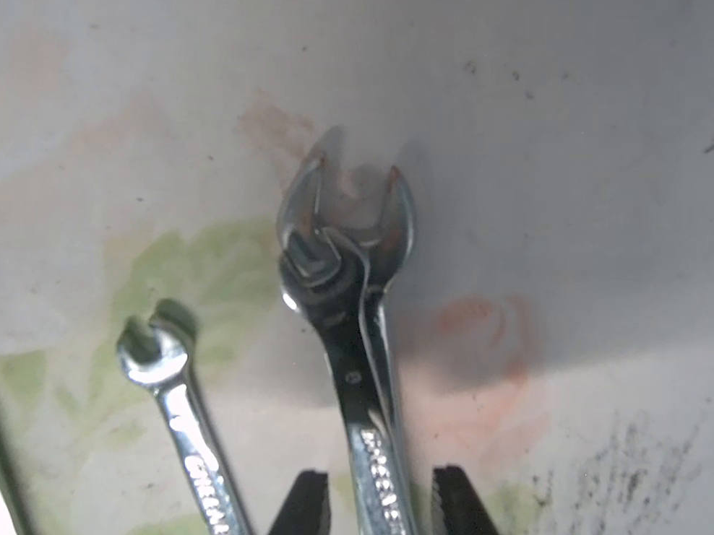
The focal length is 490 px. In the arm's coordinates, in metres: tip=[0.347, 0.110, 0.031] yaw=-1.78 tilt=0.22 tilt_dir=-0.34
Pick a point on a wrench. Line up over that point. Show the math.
Wrench: at (346, 348)
Spot straight below the gripper: (366, 435)
Gap right in the image ~ -0.005 m
Gap up in the image ~ 0.022 m
Image right, in the arm's axes = (cos(yaw), sin(yaw)) = (cos(-1.78), sin(-1.78)) = (-0.208, -0.978)
Image up, in the arm's axes = (-sin(yaw), cos(yaw)) = (0.978, -0.208)
Move = gap right * image right + gap up * image up = -0.005 * (-0.208, -0.978) + 0.022 * (0.978, -0.208) = (0.023, 0.000) m
Target = tip + move = (0.347, 0.110) + (0.023, 0.000) = (0.370, 0.110) m
Distance to move = sqrt(0.023**2 + 0.000**2) = 0.023 m
Lined up before moving (within 0.02 m)? 0.023 >= 0.02, so no
